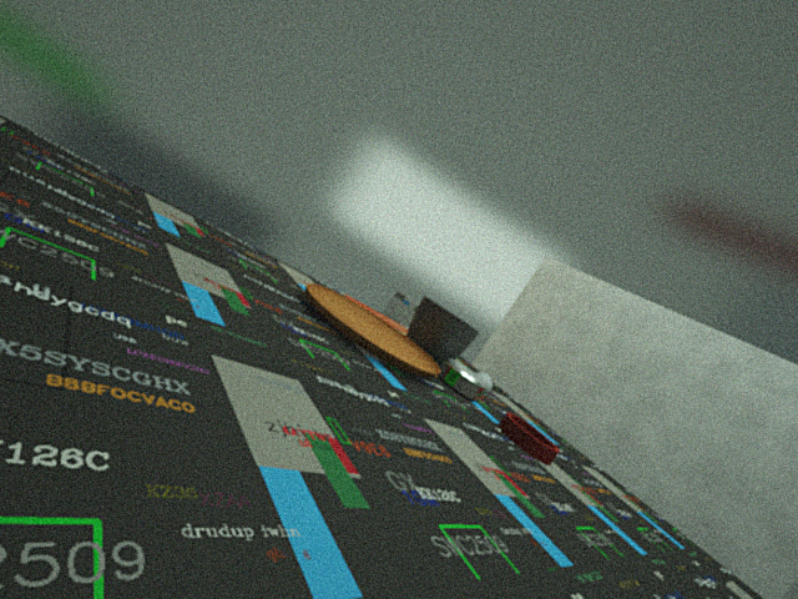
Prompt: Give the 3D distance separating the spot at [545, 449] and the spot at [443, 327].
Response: Around 259 millimeters.

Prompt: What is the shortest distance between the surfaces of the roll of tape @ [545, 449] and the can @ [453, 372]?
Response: Around 55 millimeters.

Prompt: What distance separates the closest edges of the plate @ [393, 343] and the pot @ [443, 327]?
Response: Around 18 millimeters.

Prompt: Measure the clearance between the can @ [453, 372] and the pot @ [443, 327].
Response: Around 15 millimeters.

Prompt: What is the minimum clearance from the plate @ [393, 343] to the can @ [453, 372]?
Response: Around 21 millimeters.

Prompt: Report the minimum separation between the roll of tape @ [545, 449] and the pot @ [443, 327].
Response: Around 151 millimeters.

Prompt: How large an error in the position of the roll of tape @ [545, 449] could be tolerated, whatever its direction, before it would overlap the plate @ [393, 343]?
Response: Around 120 millimeters.

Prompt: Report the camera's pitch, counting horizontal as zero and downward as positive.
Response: Around 4 deg.

